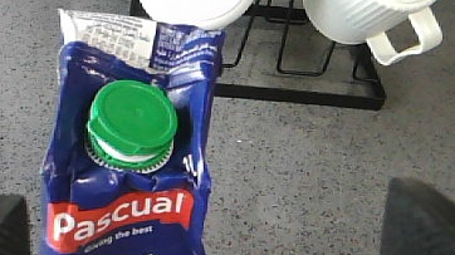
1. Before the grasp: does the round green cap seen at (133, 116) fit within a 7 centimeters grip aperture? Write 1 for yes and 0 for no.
1
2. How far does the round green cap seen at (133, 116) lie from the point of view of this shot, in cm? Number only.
21.1
